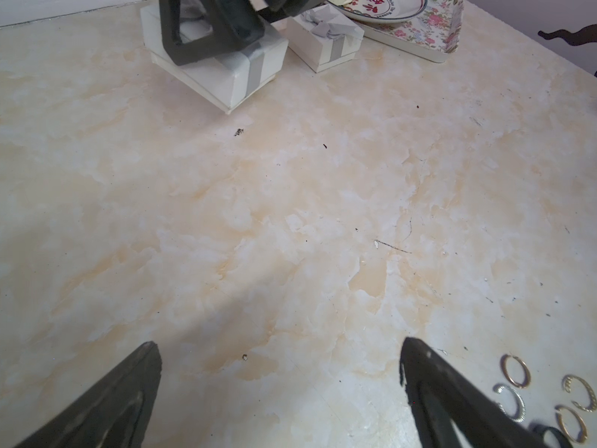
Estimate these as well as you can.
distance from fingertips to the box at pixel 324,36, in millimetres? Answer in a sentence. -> The distance from the fingertips to the box at pixel 324,36 is 348 millimetres.
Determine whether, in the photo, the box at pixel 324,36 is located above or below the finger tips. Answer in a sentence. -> In the photo, the box at pixel 324,36 is above the finger tips.
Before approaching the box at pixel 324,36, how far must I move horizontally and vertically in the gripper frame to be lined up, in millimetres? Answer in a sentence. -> The in-plane displacement from the gripper axis to the box at pixel 324,36 amounts to 58 millimetres to the right and 132 millimetres up.
